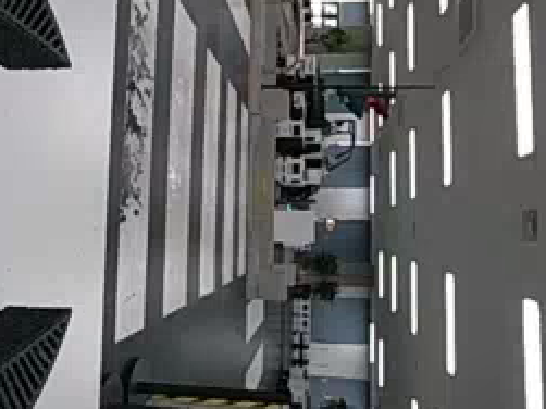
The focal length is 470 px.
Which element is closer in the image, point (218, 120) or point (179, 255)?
point (179, 255)

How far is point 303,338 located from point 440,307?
809.0 cm

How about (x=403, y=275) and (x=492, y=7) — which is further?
(x=403, y=275)

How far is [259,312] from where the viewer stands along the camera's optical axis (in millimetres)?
8098

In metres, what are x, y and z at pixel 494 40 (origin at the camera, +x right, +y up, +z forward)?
(2.170, 1.620, 4.729)

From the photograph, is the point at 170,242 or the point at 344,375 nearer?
the point at 170,242

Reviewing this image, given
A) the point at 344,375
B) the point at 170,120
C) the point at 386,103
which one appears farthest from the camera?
the point at 344,375

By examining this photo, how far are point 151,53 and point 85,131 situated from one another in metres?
2.445

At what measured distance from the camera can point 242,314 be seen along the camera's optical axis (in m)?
6.258

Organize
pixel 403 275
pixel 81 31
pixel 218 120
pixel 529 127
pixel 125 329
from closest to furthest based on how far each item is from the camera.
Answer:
pixel 81 31, pixel 125 329, pixel 529 127, pixel 218 120, pixel 403 275

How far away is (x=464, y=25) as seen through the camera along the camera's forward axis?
5498mm

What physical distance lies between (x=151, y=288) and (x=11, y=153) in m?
2.589

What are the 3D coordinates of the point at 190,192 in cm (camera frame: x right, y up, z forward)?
(-65.9, 9.6, 370.5)

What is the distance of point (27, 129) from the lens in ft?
1.480

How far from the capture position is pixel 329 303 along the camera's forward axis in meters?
14.361

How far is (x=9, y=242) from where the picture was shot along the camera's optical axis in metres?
0.429

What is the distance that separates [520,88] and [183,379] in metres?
3.614

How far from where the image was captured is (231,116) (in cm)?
535.0

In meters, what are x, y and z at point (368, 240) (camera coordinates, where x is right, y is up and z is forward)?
(2.784, -1.047, 14.242)

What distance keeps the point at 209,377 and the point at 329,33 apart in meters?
11.510

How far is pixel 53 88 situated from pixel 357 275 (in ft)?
46.507

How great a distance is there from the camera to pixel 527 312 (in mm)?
3919

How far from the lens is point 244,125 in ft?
20.151
